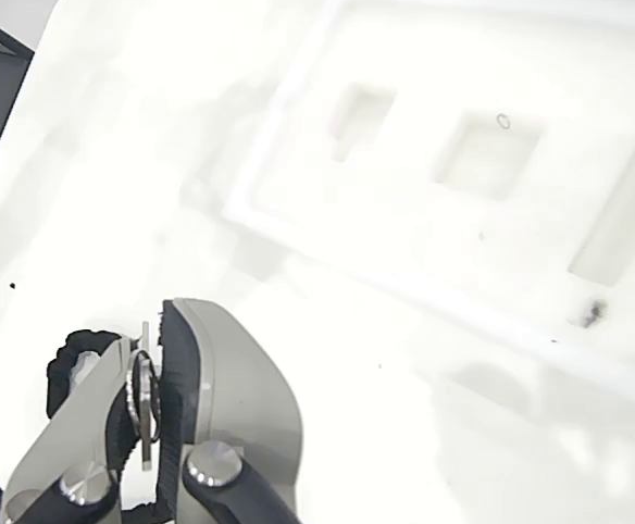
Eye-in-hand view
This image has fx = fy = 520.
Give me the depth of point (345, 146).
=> Roughly 16.2in from the viewpoint.
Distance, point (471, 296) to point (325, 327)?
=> Estimated: 4.4in.
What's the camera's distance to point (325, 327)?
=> 16.3in.
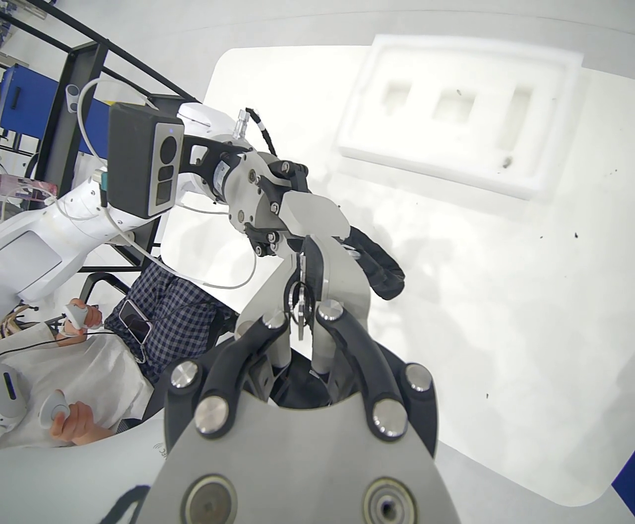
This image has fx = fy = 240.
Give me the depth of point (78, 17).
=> Roughly 104.3in from the viewpoint.
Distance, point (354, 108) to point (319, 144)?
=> Estimated: 3.7in.
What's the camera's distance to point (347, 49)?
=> 17.5in.
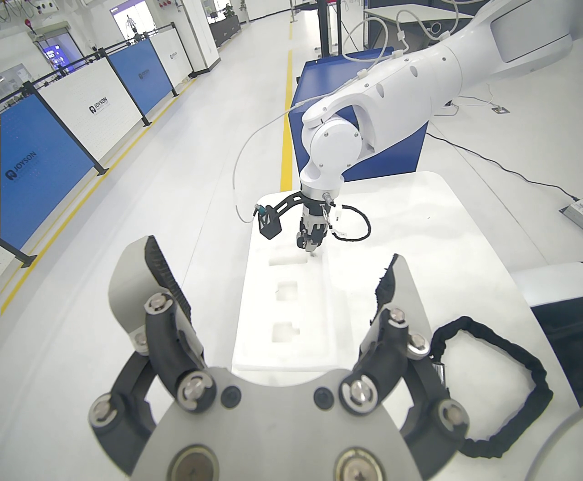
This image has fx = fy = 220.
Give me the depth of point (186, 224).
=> Roughly 68.8in from the viewpoint.
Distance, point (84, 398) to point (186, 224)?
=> Estimated: 48.1in.
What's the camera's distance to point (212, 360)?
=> 41.2in.
